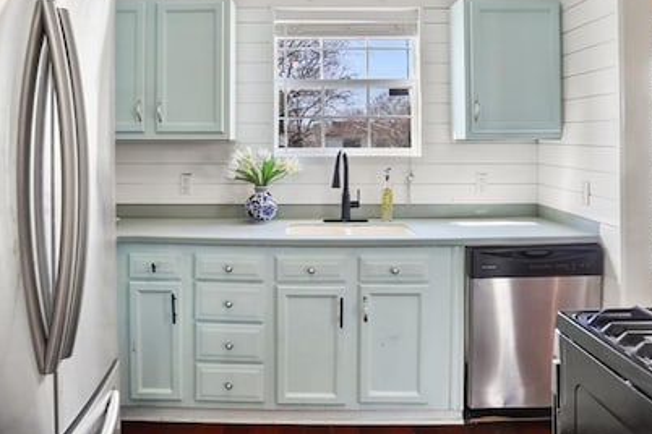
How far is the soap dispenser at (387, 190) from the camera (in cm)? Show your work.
Endpoints: (387, 167), (387, 221)
Physical size ≈ 30.8 cm
Size in the image = 221 − 167 = 54 px
Focal length ≈ 530 px
Depth = focal length × physical size ÷ size in the image = 530 × 30.8 ÷ 54 = 302.3 cm
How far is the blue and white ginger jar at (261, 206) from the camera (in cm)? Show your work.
Endpoints: (261, 186), (261, 222)
Physical size ≈ 20.2 cm
Size in the image = 222 − 186 = 36 px
Depth = focal length × physical size ÷ size in the image = 530 × 20.2 ÷ 36 = 297.4 cm
